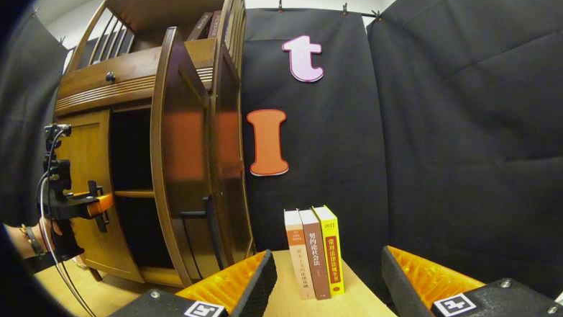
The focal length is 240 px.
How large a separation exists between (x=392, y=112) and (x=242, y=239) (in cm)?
89.3

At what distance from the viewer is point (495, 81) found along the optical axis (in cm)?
42.0

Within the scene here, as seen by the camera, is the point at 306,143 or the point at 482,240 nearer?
the point at 482,240

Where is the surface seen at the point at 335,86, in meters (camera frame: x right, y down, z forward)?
(0.256, -0.397, 1.048)

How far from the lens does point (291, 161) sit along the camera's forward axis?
1035mm

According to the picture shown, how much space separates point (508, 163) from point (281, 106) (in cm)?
94.6

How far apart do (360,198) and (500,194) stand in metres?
0.64

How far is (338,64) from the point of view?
3.481ft

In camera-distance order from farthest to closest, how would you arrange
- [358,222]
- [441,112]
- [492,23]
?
1. [358,222]
2. [441,112]
3. [492,23]

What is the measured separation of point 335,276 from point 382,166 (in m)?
0.67

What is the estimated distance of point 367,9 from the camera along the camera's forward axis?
1.65m

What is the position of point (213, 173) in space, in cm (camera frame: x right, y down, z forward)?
(-14.7, 3.8, 47.8)

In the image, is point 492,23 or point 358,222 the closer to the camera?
point 492,23

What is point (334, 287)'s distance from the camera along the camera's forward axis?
0.54 metres

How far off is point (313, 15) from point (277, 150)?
911 millimetres

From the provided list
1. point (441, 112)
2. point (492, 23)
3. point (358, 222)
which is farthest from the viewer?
point (358, 222)

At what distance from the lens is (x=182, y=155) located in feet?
0.86

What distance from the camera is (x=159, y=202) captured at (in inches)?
7.29

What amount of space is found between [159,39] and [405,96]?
3.962 feet

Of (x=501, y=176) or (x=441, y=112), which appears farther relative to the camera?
(x=441, y=112)

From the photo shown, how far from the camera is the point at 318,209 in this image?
65.5 cm

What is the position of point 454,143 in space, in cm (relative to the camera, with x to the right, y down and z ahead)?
(58.8, -5.3, 62.6)

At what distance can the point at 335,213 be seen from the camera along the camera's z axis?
3.339 ft
